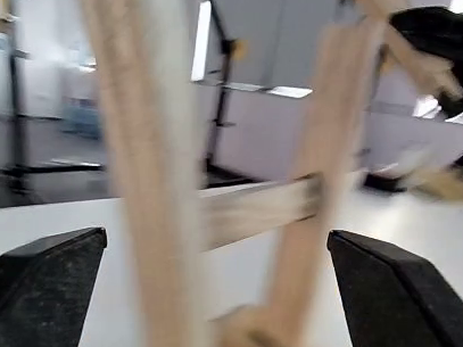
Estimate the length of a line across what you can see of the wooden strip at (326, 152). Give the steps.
Physical size ≈ 21.1 cm
Edge pixels: (282, 346), (355, 26)
Size in pixels = √((355 − 282)² + (346 − 26)²) = 328 px
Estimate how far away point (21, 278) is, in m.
0.06
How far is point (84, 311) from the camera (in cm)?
8.7
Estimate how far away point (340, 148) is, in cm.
20.8
